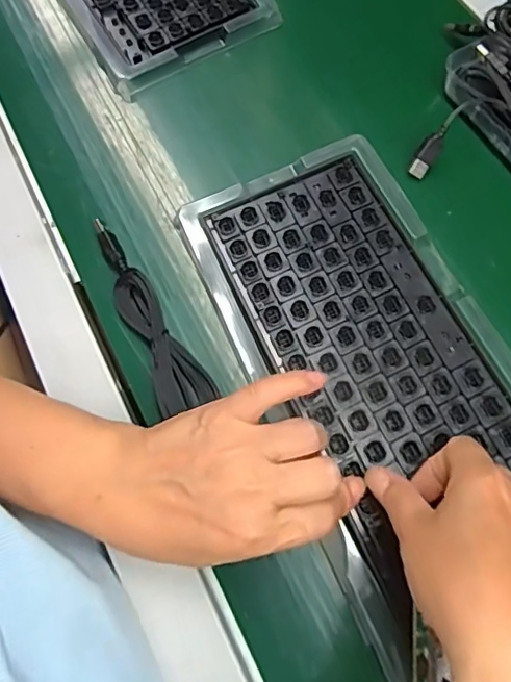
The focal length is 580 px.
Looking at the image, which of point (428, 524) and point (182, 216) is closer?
point (428, 524)

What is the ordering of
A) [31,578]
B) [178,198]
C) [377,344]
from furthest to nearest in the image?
1. [178,198]
2. [377,344]
3. [31,578]

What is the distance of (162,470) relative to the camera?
322 mm

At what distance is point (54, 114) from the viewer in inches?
17.46

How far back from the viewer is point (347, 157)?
0.419m

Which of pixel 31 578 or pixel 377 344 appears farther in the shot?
pixel 377 344

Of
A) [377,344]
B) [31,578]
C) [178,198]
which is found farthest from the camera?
[178,198]

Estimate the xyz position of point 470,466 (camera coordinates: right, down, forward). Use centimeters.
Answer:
(10.7, 5.4, 31.8)

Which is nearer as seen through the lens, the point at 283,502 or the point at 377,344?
the point at 283,502

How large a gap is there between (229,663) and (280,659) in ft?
0.460

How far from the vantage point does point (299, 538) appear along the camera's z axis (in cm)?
32.2

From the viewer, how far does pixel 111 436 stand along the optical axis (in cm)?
33.4

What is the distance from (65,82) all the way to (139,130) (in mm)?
80

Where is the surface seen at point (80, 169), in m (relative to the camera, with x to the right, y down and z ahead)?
(-0.136, -0.139, 0.432)

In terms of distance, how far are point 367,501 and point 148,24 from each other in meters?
0.397

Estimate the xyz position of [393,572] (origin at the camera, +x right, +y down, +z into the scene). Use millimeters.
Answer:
(74, 113, 355)

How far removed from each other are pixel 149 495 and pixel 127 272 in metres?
0.145

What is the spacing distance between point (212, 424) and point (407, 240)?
0.190 m

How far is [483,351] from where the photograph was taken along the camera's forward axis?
392 mm

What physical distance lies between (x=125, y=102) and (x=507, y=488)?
0.372m

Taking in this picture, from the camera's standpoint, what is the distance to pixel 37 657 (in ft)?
0.949

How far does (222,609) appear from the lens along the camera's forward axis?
37.1cm

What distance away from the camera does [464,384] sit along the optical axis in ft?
1.261
